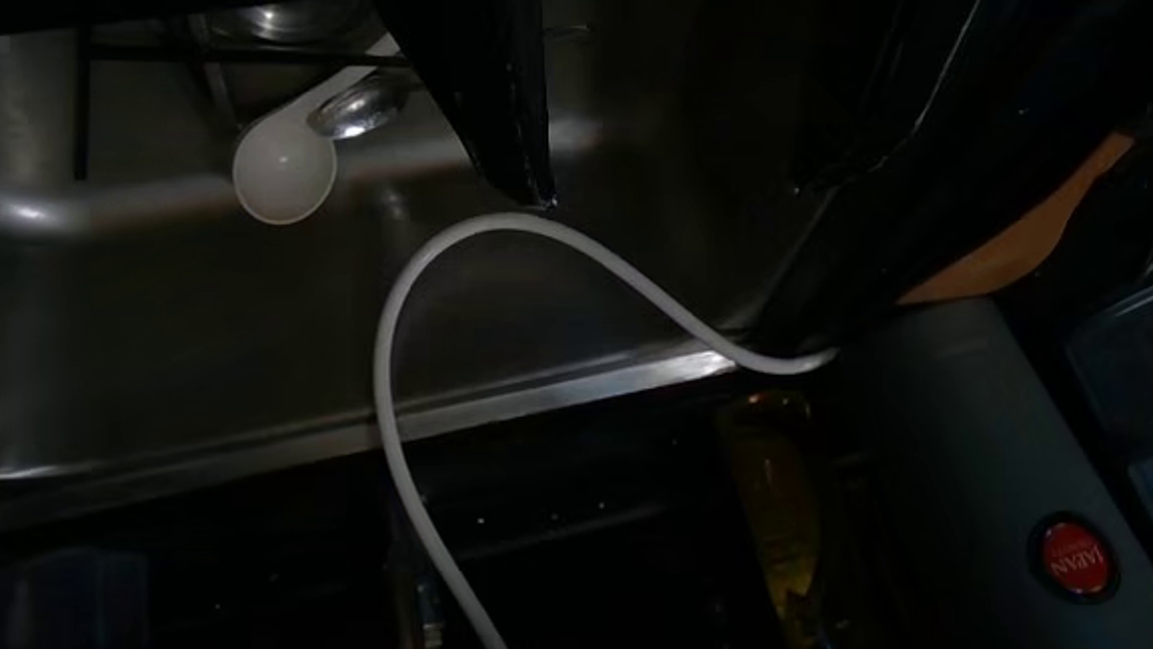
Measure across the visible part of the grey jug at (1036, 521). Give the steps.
Real size ≈ 12.2 cm
Edge pixels: (923, 591), (1102, 481)
Apparent size = √((1102 − 923)² + (591 − 481)²) = 210 px
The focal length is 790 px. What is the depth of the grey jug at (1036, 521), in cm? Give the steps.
Distance from the camera = focal length × real size / apparent size = 790 × 12.2 / 210 = 45.9 cm
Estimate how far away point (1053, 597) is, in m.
0.41
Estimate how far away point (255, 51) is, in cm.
46.1
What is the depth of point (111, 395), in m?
0.49
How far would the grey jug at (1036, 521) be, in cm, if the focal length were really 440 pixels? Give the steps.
Distance from the camera = focal length × real size / apparent size = 440 × 12.2 / 210 = 25.6 cm
